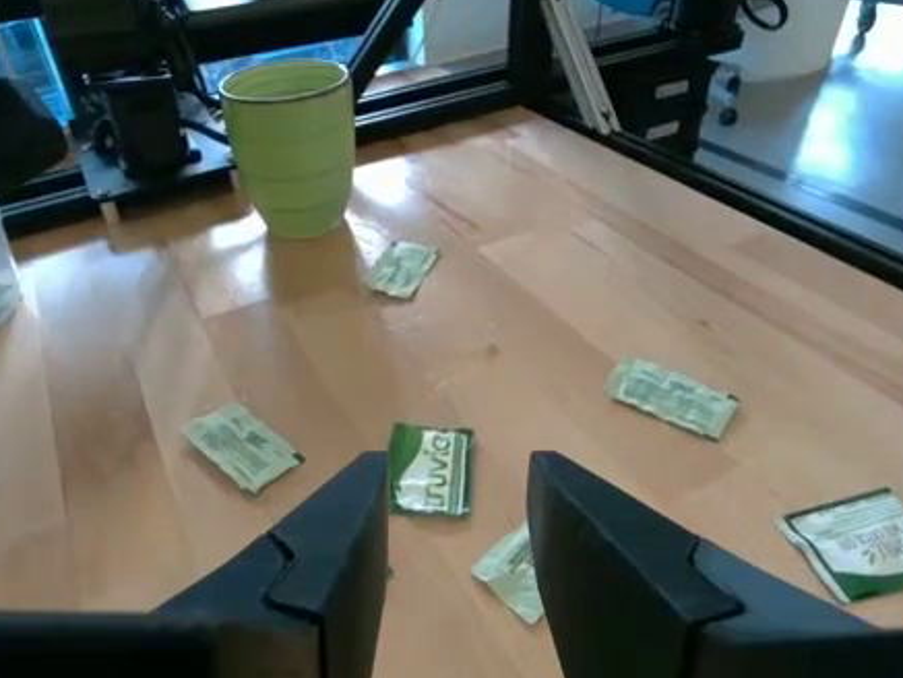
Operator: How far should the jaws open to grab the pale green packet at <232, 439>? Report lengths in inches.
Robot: 1.3
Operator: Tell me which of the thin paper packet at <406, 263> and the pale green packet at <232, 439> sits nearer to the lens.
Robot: pale green packet
